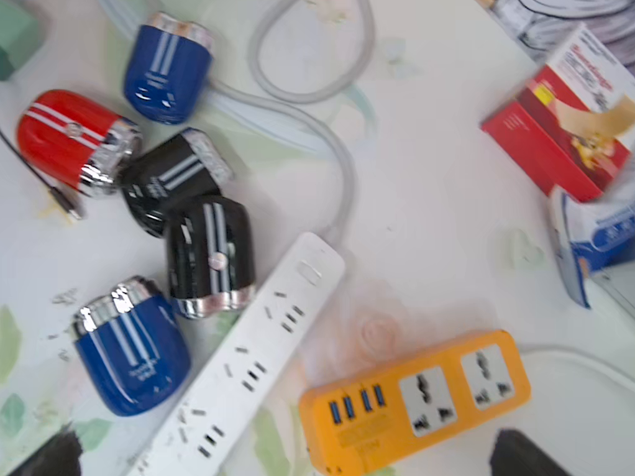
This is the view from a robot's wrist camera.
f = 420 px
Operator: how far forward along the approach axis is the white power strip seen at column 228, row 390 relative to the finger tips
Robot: Something like 4.6 in.
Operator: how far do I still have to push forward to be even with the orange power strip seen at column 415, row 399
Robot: 5.2 in more.
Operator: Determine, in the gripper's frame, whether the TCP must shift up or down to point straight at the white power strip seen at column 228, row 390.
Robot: Go down.
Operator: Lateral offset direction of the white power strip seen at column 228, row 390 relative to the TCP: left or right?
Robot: Left, no doubt.
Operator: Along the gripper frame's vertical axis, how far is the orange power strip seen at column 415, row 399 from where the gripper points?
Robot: The gripper should go 5.4 in down.
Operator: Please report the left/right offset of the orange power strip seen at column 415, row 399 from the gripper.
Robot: I'd say 3.3 in to the right.
